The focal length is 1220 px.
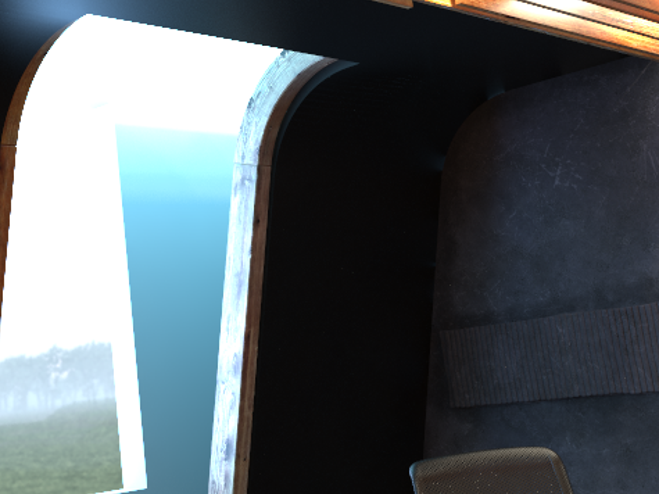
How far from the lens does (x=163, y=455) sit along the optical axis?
715 cm

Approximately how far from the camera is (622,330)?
6904 mm

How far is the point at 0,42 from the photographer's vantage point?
4.76 metres

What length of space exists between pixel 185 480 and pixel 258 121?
2221 millimetres

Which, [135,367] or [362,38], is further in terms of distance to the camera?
[135,367]

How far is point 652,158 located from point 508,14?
2001 millimetres

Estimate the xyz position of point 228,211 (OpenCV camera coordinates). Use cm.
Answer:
(-65, -23, 788)

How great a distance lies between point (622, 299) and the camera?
692 centimetres

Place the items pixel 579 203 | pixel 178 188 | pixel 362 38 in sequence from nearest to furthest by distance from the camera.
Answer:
pixel 362 38 < pixel 579 203 < pixel 178 188

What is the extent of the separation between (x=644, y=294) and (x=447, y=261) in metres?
1.25

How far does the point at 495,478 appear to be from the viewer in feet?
14.8

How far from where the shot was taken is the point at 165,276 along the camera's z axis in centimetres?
737

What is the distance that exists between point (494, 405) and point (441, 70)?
6.84 feet

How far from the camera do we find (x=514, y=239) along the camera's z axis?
24.1 feet

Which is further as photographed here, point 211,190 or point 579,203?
point 211,190

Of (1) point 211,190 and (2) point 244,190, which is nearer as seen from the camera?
(2) point 244,190

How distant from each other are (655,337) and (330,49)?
242 cm

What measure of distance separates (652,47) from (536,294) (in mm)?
1711

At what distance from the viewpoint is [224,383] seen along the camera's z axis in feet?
21.4

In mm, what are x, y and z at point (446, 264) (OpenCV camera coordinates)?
(699, 90, 7632)

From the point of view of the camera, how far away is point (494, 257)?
7.42m

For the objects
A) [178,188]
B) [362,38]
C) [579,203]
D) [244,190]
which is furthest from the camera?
[178,188]

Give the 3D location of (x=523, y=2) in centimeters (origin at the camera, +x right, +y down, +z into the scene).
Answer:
(79, -100, 498)
